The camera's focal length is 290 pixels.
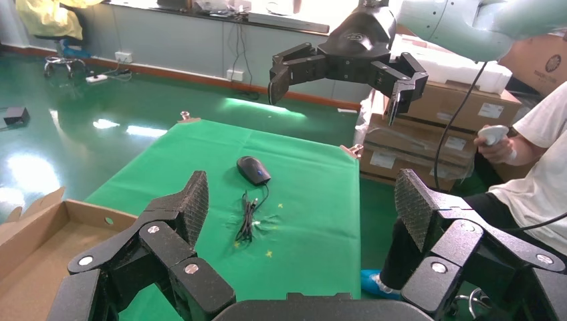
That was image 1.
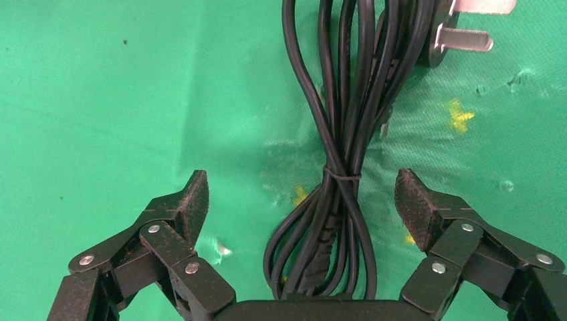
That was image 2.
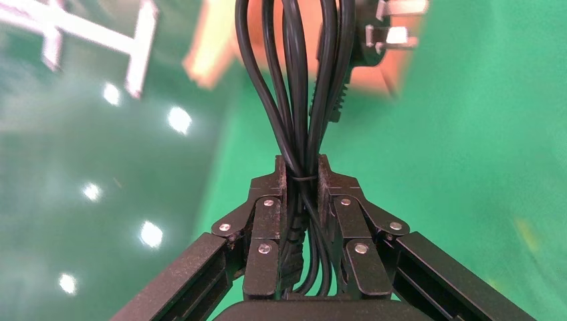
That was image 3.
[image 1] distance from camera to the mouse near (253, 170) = 74 centimetres
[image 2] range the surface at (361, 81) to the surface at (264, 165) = 8 centimetres
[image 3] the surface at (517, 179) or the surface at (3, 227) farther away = The surface at (3, 227)
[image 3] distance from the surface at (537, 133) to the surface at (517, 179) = 4 centimetres
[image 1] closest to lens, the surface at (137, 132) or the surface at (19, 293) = The surface at (19, 293)
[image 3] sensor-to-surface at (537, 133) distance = 25 centimetres
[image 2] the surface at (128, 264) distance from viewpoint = 10 centimetres
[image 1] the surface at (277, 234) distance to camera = 60 centimetres
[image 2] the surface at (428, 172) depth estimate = 15 centimetres
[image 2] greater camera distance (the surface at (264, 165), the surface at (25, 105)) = The surface at (25, 105)
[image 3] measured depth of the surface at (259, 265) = 9 centimetres
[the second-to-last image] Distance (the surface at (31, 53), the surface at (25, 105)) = 4 centimetres
